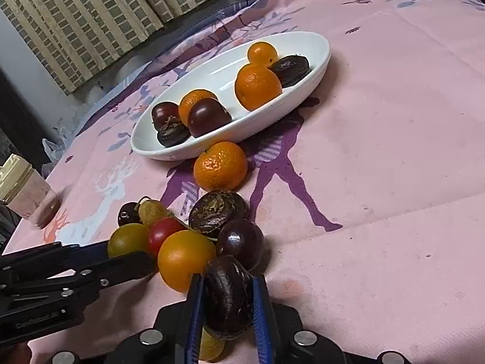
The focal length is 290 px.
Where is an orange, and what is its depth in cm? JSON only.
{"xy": [220, 168], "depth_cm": 21.3}
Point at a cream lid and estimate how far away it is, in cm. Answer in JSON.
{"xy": [16, 170], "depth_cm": 37.0}
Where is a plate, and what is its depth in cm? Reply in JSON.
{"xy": [215, 74], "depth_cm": 40.2}
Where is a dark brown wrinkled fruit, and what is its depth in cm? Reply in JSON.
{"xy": [228, 291], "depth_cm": 11.5}
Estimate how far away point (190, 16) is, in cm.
102.4
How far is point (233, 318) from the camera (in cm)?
11.3
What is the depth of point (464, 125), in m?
0.14
